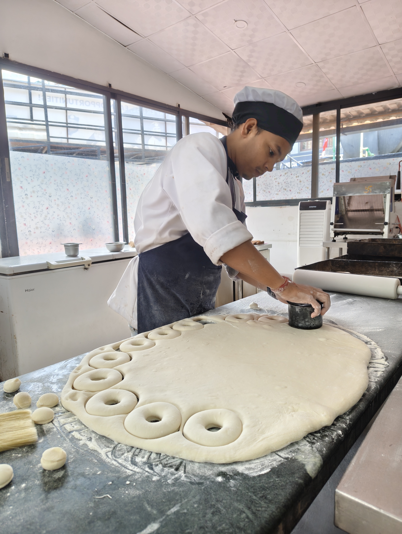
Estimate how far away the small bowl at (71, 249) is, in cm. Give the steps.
Opposite edges: (61, 245), (79, 245)
Physical span ≈ 13.3 cm
Span in the image = 79 - 61 = 18 px
Focal length ≈ 370 px
Depth = focal length × physical span / span in the image = 370 × 13.3 / 18 = 273.4 cm
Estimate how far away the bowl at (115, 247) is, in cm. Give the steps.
Opposite edges: (105, 245), (126, 243)
Physical span ≈ 17.0 cm
Span in the image = √((126 - 105)² + (245 - 243)²) = 21 px
Depth = focal length × physical span / span in the image = 370 × 17.0 / 21 = 299.5 cm
